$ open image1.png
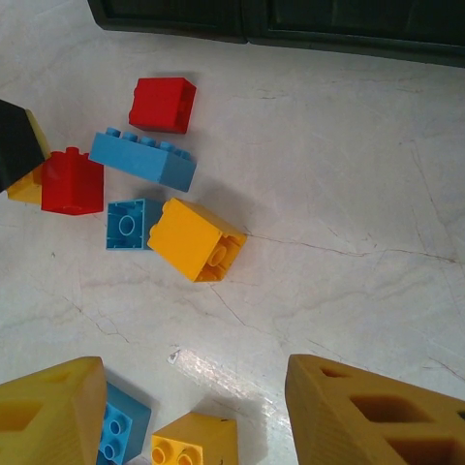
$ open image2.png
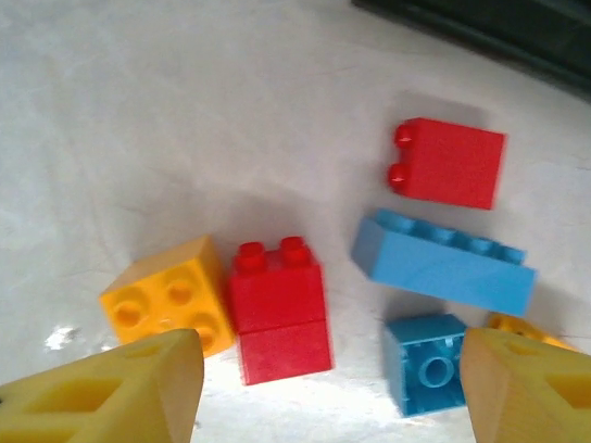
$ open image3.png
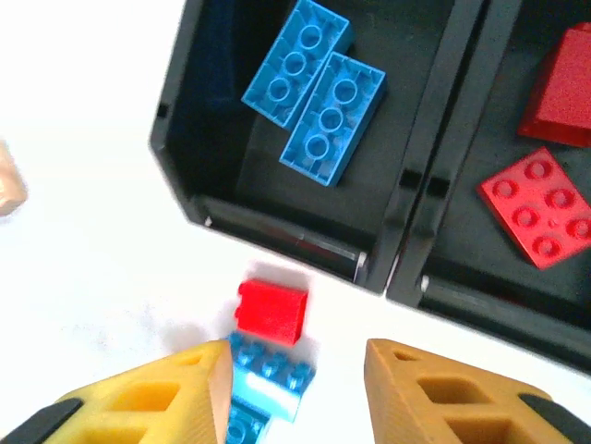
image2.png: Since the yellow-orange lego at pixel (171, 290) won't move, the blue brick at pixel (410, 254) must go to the left in the image to meet it.
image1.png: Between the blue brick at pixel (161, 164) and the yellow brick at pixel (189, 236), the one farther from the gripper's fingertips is the blue brick.
